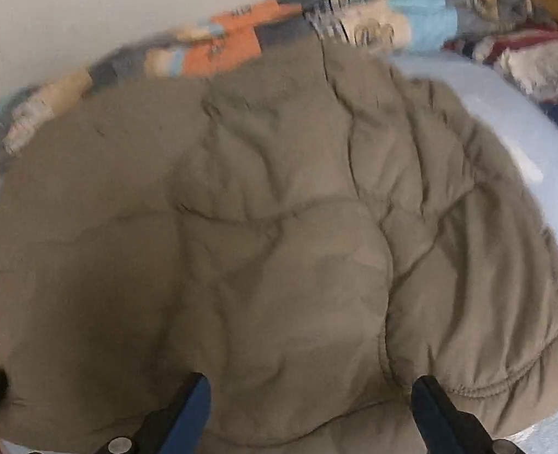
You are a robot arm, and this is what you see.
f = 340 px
### Determine the distance from the spot at (497, 182) to the spot at (492, 151).
[A] 3.7 cm [B] 11.3 cm [C] 6.4 cm
[A]

### Determine the distance from the spot at (64, 375) to the spot at (382, 294).
[A] 7.5 cm [B] 33.1 cm [C] 69.2 cm [D] 15.8 cm
[D]

### Determine the distance from the spot at (544, 199) to the spot at (428, 400).
[A] 77.6 cm [B] 48.6 cm [C] 30.4 cm [D] 123.9 cm
[C]

### I want the one farther from the camera, the spot at (382, 294) or the spot at (497, 182).
[A] the spot at (497, 182) [B] the spot at (382, 294)
[A]

### Depth estimate for the spot at (428, 400), please.
[A] 8.3 cm [B] 12.7 cm [C] 5.4 cm [D] 3.5 cm
[A]

### In this picture, how far from the camera is the spot at (544, 199)?
[A] 48.5 cm [B] 87.8 cm [C] 26.7 cm
[C]

### Say the depth of the spot at (92, 220).
[A] 16.8 cm [B] 5.1 cm [C] 11.3 cm [D] 7.6 cm
[A]

### How far does the camera sit from the spot at (492, 151)?
[A] 19.1 cm [B] 28.4 cm [C] 62.5 cm [D] 42.1 cm
[A]

